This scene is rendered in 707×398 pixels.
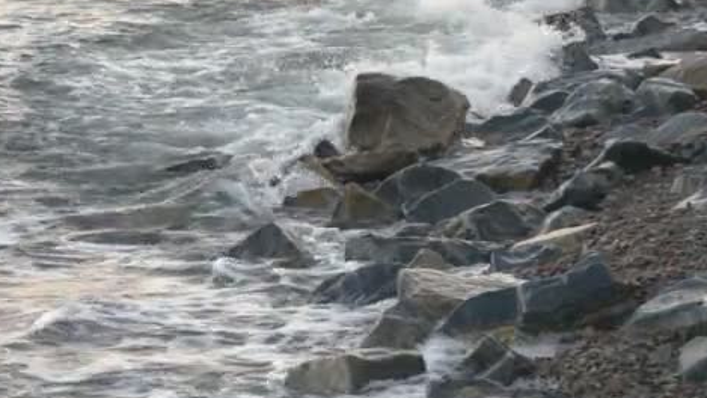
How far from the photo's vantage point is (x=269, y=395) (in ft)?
43.3

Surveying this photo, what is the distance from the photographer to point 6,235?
61.3 feet

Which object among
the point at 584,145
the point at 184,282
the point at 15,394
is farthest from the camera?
the point at 584,145

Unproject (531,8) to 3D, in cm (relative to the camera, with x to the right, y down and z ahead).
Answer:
(186, -199, 3432)

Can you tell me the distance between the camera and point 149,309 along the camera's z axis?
51.4ft

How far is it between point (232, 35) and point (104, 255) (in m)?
14.5

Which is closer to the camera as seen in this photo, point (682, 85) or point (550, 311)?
point (550, 311)

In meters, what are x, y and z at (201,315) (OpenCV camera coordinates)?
(-0.72, 0.55, 15.49)

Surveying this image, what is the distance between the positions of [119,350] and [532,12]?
64.7 feet

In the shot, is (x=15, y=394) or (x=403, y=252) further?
(x=403, y=252)

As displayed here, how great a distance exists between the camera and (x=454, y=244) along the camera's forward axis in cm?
1667

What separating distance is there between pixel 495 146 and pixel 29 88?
6.68 m

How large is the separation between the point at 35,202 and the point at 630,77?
5516 millimetres

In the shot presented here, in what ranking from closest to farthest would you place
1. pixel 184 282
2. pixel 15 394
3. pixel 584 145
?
1. pixel 15 394
2. pixel 184 282
3. pixel 584 145

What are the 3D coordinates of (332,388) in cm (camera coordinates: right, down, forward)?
(-8, 75, 1312)

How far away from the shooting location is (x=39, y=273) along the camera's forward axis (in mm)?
17162

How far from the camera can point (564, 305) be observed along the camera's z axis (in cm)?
1400

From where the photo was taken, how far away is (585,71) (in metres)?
25.9

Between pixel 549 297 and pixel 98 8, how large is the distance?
21.2 metres

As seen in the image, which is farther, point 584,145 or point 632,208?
point 584,145

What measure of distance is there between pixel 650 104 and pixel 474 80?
4952 millimetres

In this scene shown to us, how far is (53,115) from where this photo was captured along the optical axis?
83.3 ft

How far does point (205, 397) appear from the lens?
13.2m
